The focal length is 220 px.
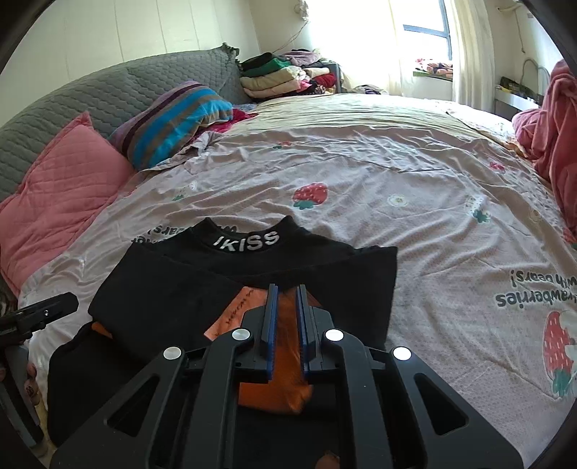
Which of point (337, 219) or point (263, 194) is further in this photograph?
point (263, 194)

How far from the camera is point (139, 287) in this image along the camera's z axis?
23.4 centimetres

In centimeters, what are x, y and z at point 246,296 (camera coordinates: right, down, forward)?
(-4.1, 6.1, 21.8)

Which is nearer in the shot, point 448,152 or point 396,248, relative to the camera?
point 396,248

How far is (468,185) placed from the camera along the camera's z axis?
302 millimetres

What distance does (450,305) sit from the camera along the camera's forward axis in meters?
0.173

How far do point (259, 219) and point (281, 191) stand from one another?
0.077 metres

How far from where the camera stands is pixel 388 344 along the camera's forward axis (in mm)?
167

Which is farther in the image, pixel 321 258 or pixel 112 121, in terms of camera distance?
pixel 112 121

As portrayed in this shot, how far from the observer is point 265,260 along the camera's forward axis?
0.862 ft

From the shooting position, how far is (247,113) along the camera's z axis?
3.478 feet

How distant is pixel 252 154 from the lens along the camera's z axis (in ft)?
1.726

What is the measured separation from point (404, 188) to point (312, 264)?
0.228 metres

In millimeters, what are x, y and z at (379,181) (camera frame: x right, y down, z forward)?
(164, -97, 358)

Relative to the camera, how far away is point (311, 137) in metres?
0.554

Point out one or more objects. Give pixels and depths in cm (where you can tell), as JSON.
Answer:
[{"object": "bedsheet", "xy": [414, 173], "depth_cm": 35.8}, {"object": "orange cuff", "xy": [284, 320]}]

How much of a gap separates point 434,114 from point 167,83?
1.421m

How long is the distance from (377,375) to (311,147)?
20.44 inches
